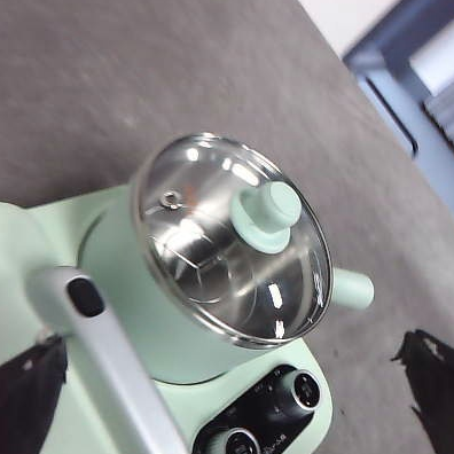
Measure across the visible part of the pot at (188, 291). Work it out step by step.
Real size ≈ 14.1 cm
Opposite edges: (151, 158), (273, 348)
Size in pixels = sqrt((273 - 151)^2 + (348 - 158)^2) = 226 px
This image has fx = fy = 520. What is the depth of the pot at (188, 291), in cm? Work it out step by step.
Depth = focal length * real size / size in pixels = 520 * 14.1 / 226 = 32.4 cm
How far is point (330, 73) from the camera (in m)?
0.93
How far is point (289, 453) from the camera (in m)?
0.39
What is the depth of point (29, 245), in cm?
31.5
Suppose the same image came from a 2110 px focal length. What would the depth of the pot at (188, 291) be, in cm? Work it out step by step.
Depth = focal length * real size / size in pixels = 2110 * 14.1 / 226 = 131.6 cm
